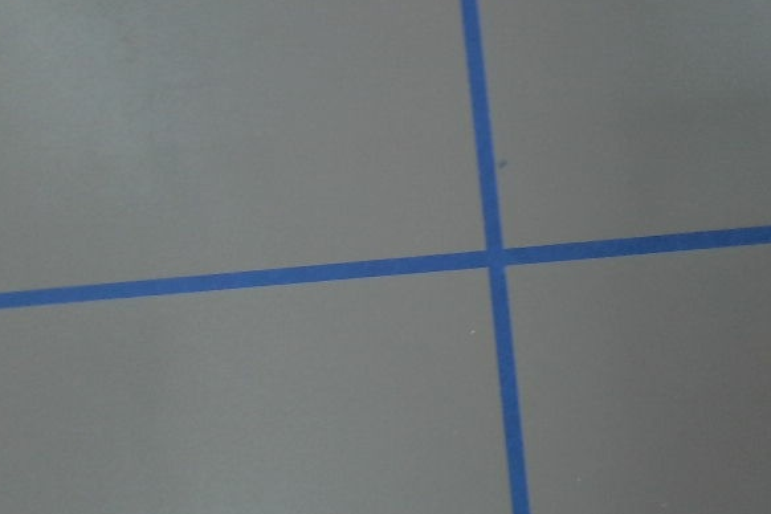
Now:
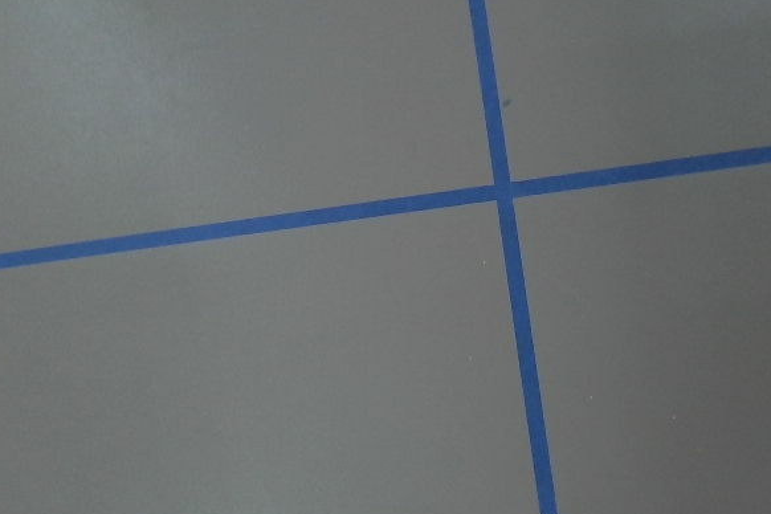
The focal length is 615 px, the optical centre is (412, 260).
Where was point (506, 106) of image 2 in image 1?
[502, 168]
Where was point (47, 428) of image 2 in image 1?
[12, 481]
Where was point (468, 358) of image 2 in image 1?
[451, 431]
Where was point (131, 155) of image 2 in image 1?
[106, 200]
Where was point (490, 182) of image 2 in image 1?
[482, 248]
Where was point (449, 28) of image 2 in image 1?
[446, 81]
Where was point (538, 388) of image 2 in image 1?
[523, 466]
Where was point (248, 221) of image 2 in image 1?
[227, 276]
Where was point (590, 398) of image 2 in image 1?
[576, 478]
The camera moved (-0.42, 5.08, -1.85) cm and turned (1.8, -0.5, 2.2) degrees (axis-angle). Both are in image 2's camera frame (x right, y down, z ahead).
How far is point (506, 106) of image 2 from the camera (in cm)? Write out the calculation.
Same point in image 1: (502, 168)
Lens distortion: small
Corrected for the turn = (502, 168) rotated by (-1.8, 0.5, -2.2) degrees = (504, 184)
Disparity in y = 184 - 106 = 78 px
Pixels from centre = 184 - 260 = -76 px
Depth = (focal length * move down - pixels from centre * move ahead) / disparity = (615 * 5.08 - (-76) * (-1.85)) / 78 = (3124.2 - 140.6) / 78 = 2983.6 / 78 = 38.3 cm
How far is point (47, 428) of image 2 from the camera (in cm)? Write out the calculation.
Same point in image 1: (12, 481)
Lens distortion: small
Corrected for the turn = (12, 481) rotated by (-1.8, 0.5, -2.2) degrees = (24, 517)
Disparity in y = 517 - 428 = 89 px
Pixels from centre = 517 - 260 = 257 px
Depth = (focal length * move down - pixels from centre * move ahead) / disparity = (615 * 5.08 - 257 * (-1.85)) / 89 = (3124.2 - (-475.45)) / 89 = 3599.65 / 89 = 40.4 cm
